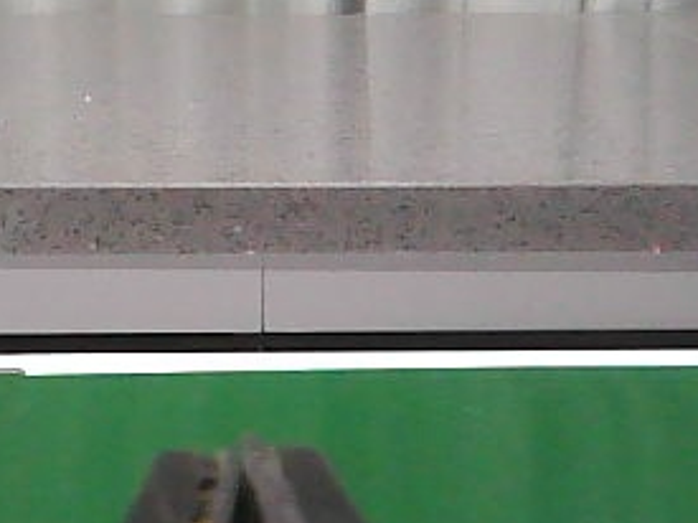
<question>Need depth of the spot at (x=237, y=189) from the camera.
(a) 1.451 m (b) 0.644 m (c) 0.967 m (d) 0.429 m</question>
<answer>b</answer>
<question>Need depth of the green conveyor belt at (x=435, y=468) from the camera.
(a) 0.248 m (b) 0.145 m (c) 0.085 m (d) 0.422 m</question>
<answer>d</answer>
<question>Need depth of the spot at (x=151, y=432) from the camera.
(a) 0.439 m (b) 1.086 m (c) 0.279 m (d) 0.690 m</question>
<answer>a</answer>
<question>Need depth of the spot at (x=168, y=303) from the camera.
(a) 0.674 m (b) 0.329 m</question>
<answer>a</answer>
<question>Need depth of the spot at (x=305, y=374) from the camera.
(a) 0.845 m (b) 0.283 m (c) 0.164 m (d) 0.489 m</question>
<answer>d</answer>
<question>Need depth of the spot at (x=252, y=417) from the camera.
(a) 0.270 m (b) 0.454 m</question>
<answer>b</answer>
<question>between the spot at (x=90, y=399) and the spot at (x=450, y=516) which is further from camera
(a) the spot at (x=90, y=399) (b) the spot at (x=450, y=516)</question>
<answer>a</answer>
